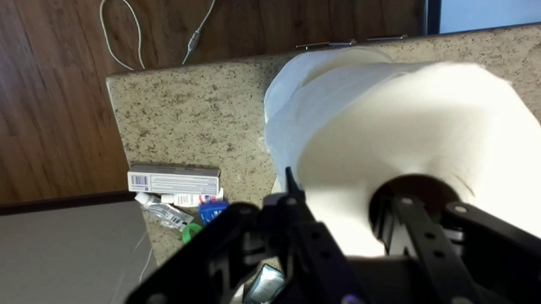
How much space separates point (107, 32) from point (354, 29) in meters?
1.019

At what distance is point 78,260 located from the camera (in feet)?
3.354

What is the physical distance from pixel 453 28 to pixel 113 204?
1527 millimetres

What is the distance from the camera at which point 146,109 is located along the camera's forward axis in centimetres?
48.8

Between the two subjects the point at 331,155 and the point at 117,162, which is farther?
the point at 117,162

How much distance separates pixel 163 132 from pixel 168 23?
94.5cm

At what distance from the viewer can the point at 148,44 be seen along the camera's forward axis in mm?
1294

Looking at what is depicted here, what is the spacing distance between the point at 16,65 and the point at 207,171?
52.58 inches

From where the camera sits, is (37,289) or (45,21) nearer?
(37,289)

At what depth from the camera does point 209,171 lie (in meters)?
0.510

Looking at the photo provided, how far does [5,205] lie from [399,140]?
193.9 centimetres

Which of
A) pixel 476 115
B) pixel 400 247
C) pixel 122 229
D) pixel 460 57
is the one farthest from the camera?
pixel 122 229

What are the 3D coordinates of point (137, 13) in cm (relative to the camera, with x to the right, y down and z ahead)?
(-54.5, -56.2, 125.5)

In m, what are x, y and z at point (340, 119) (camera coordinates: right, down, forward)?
(0.030, -0.014, 0.136)

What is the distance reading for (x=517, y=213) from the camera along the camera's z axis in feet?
0.481

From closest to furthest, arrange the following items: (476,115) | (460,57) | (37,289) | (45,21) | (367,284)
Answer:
(367,284) → (476,115) → (460,57) → (37,289) → (45,21)

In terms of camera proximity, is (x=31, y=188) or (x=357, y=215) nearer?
(x=357, y=215)

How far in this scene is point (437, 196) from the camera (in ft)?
0.472

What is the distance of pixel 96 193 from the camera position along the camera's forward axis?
151.3cm

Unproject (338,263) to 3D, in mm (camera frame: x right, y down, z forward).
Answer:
(18, 30, 84)

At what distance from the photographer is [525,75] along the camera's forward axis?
1.570 ft

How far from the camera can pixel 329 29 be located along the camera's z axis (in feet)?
4.162

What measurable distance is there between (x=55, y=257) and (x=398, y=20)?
60.97 inches
